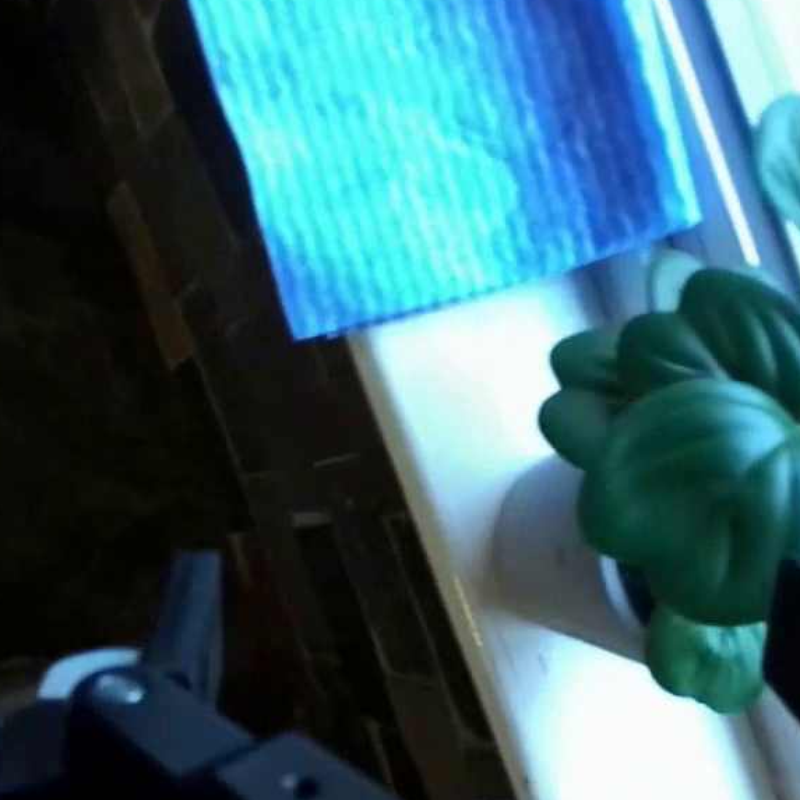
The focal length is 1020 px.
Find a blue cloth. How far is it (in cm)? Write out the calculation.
Location: (451, 116)
Edge pixels: (244, 161), (659, 48)
Apparent size = √((659 − 244)² + (161 − 48)²) = 430 px
Physical size ≈ 13.8 cm
Depth = focal length × physical size / apparent size = 1020 × 13.8 / 430 = 32.7 cm
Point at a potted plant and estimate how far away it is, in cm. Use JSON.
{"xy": [743, 465], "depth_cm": 21.6}
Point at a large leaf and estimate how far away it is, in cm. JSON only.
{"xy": [736, 332], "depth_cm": 24.9}
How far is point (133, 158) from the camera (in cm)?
51.5
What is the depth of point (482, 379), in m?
0.336
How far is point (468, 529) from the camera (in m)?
0.329
